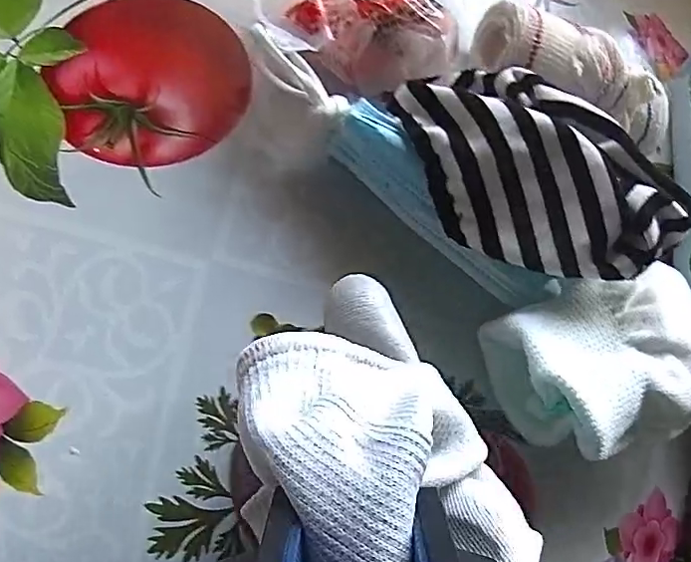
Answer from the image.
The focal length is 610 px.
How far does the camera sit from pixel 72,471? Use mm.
147 mm
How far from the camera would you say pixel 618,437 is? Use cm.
16.5 cm
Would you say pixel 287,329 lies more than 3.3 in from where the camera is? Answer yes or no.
Yes
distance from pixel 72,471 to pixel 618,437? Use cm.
15.6 cm
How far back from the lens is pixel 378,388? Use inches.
4.9 in
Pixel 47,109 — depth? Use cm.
16.9 cm
